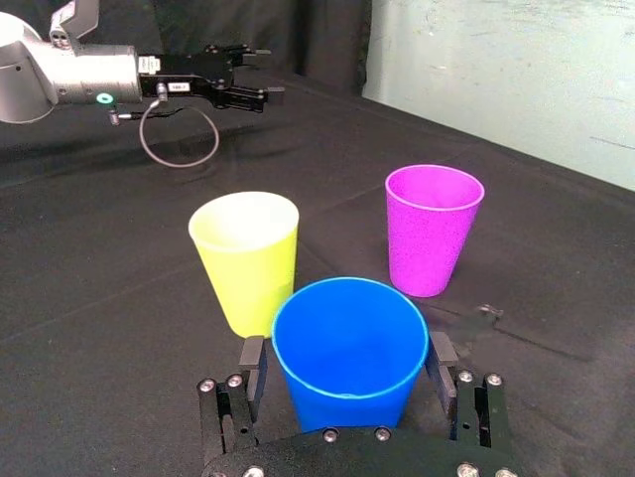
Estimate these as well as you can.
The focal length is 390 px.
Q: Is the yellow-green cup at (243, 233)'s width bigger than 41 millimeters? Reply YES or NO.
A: YES
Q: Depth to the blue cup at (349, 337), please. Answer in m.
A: Depth: 0.20 meters.
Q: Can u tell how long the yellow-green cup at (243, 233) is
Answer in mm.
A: It's about 94 millimeters long.
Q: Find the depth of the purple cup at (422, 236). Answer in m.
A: The camera is 0.25 meters from the purple cup at (422, 236).
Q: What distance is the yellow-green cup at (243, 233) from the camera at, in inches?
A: Depth: 10 inches.
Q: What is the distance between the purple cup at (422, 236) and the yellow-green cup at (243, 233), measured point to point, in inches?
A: I'd say 5 inches.
